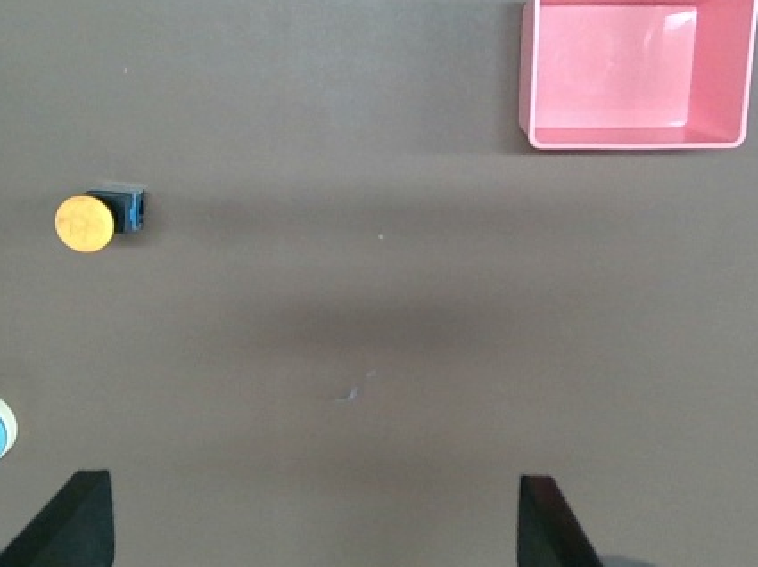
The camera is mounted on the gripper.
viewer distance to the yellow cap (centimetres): 46.1
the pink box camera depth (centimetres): 51.0
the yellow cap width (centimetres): 3.8
